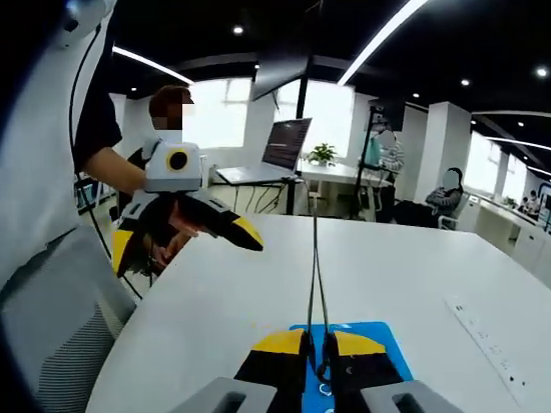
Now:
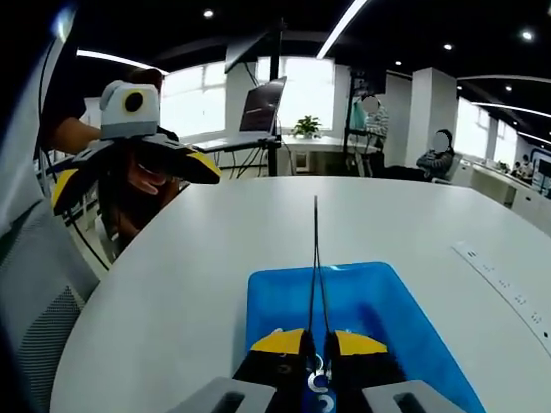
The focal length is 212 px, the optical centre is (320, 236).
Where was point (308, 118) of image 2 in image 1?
[324, 146]
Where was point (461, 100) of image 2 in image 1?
[474, 134]
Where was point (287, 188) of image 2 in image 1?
[301, 229]
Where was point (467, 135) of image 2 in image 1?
[478, 169]
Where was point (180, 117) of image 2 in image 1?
[203, 130]
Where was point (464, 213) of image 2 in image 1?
[462, 263]
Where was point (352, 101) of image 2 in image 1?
[369, 135]
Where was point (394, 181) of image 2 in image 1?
[400, 227]
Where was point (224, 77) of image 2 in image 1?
[247, 95]
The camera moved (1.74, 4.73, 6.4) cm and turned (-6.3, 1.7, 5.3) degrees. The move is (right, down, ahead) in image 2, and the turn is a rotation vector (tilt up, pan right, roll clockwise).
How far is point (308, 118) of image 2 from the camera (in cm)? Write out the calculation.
Same point in image 1: (324, 146)
Lens distortion: too large to triangulate
Depth: about 276.4 cm
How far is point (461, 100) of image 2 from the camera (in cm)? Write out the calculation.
Same point in image 1: (474, 134)
Lens distortion: too large to triangulate
Depth: about 336.0 cm
